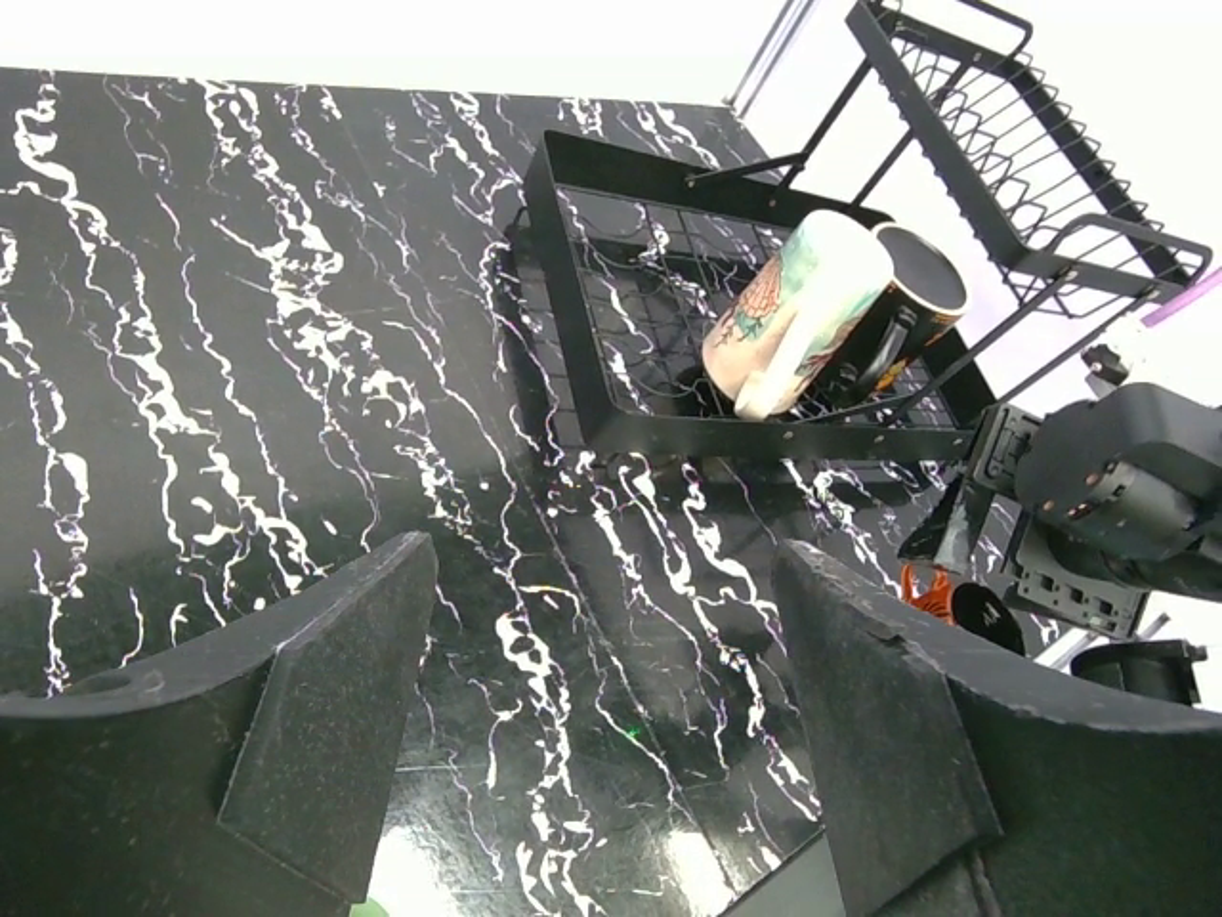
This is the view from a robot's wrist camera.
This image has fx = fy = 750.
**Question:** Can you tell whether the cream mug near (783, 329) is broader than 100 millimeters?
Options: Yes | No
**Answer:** No

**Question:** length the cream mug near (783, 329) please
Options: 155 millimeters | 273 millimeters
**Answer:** 155 millimeters

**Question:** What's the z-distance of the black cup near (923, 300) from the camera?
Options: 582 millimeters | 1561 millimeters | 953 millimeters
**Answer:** 582 millimeters

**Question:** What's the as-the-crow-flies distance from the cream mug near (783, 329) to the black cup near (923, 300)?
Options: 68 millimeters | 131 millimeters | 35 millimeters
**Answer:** 131 millimeters

